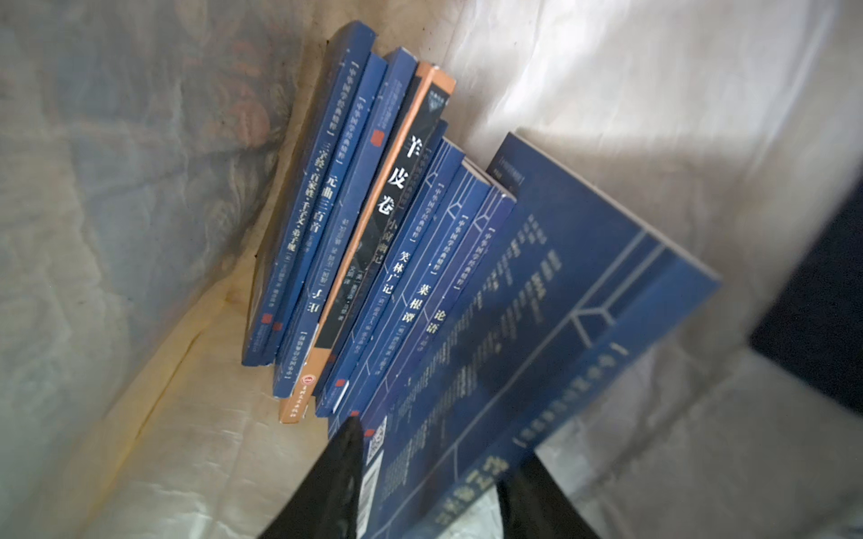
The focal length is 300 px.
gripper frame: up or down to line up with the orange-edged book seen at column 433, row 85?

Move up.

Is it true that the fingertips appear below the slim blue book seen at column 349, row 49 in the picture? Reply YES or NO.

YES.

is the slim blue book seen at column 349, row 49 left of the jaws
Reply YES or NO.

YES

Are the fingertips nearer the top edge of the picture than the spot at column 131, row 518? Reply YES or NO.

YES.

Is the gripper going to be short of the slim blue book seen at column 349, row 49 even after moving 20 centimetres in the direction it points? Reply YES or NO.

NO

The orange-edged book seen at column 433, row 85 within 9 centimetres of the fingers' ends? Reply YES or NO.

NO

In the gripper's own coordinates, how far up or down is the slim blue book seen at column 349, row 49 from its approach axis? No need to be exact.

Go 11 centimetres up.

